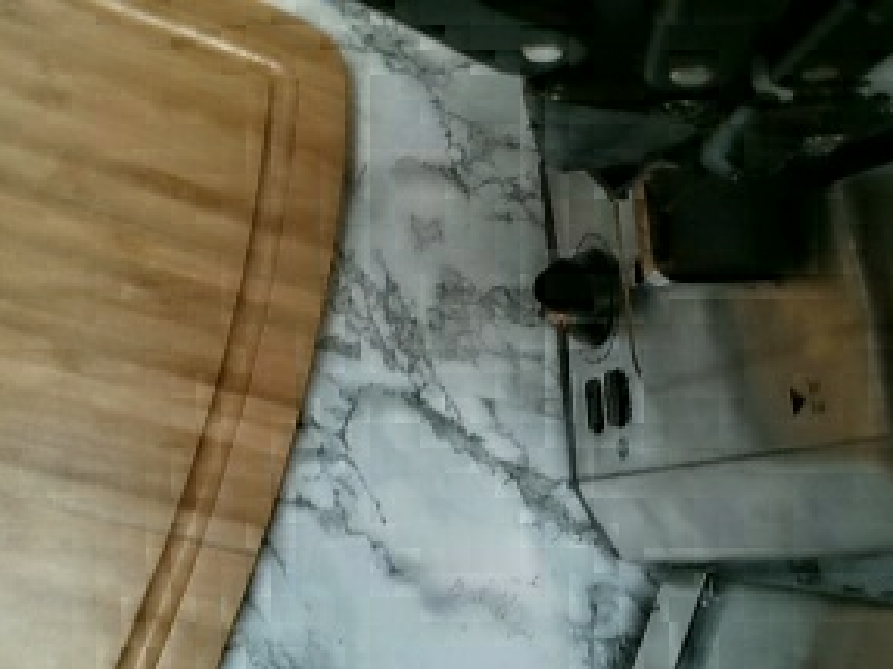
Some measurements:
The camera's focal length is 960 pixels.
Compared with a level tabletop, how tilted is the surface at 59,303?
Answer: 0°.
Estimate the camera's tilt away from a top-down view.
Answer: 19°.
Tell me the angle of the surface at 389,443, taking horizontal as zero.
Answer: 0°.
